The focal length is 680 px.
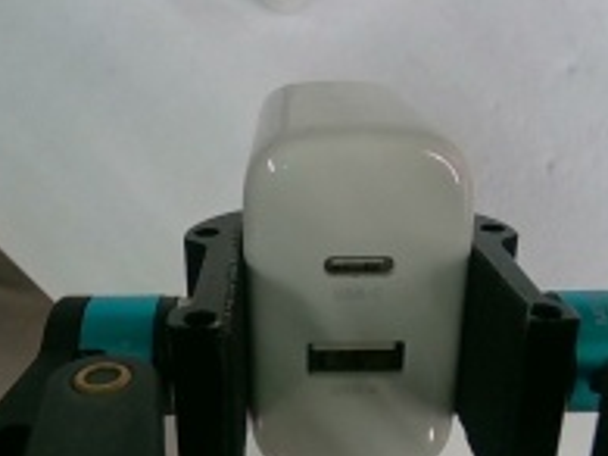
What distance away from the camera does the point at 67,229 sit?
24.8 centimetres

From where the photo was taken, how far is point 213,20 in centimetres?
23.5

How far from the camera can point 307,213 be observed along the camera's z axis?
3.73 inches

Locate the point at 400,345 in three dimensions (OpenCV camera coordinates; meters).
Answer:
(0.014, 0.018, 0.101)

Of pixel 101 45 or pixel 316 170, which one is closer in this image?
pixel 316 170

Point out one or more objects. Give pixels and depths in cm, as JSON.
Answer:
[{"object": "white rounded plastic USB charger", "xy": [357, 276], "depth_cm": 9.7}]

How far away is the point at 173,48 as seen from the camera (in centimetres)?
23.7

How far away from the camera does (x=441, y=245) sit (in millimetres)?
97

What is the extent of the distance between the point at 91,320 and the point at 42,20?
0.181 meters

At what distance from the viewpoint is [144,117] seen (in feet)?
0.792

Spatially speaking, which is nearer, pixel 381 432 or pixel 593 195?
pixel 381 432

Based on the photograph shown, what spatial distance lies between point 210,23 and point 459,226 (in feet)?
0.541

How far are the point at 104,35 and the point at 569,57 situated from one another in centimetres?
16.0

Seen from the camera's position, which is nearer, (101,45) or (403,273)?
(403,273)

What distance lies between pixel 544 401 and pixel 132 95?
192mm

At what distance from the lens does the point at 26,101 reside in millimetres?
240

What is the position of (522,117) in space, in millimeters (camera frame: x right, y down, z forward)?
(76, -38, 242)

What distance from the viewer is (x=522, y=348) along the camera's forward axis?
8.3 cm
